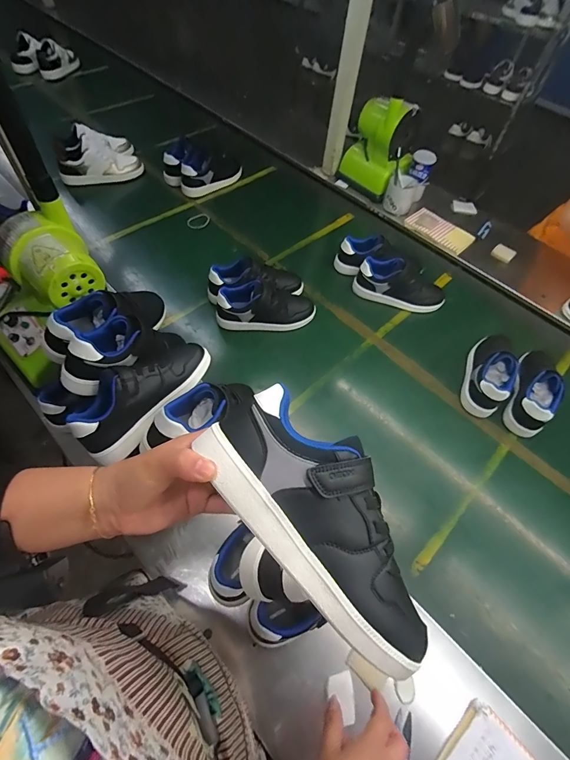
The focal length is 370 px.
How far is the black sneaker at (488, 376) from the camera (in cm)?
77.5
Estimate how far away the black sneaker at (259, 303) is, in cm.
83.0
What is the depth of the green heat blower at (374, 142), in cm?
108.5
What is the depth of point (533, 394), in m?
0.730
